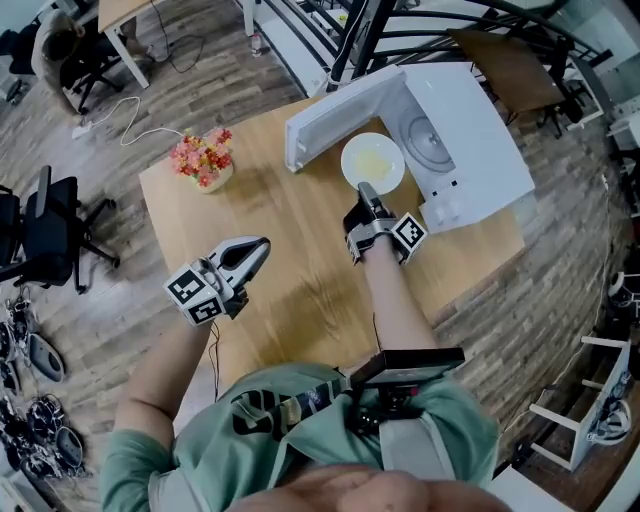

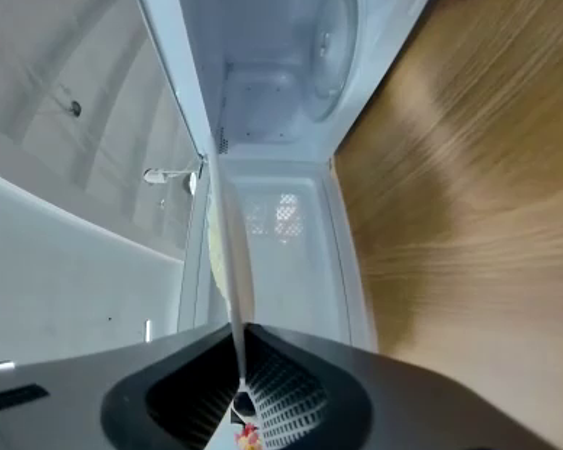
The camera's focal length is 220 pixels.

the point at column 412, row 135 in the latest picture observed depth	211 mm
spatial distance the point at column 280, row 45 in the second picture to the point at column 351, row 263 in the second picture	468 mm
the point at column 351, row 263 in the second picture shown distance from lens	316 mm
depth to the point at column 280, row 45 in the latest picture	406 mm
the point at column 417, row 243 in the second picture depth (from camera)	212 mm
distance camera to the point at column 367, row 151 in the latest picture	300 mm
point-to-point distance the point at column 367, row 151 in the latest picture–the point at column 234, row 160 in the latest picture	221 mm
